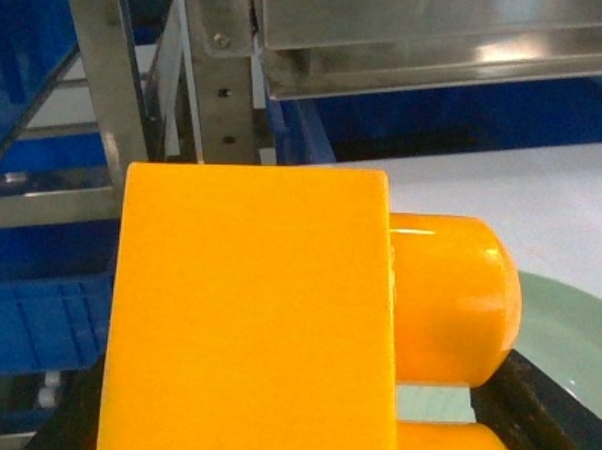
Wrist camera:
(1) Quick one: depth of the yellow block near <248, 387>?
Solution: About 0.074 m
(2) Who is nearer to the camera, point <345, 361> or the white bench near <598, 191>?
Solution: Point <345, 361>
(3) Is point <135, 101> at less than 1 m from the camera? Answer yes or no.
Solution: Yes
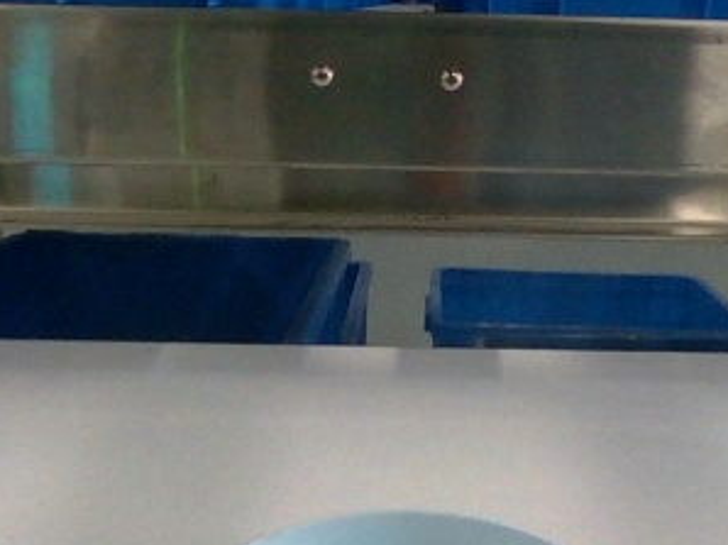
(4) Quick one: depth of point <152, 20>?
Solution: About 0.423 m
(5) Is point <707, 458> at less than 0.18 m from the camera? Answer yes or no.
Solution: No
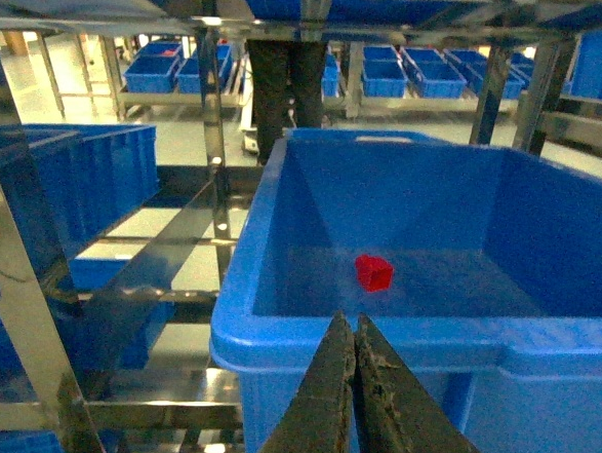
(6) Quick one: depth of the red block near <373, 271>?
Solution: About 0.515 m
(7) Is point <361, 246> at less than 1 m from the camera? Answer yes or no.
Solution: Yes
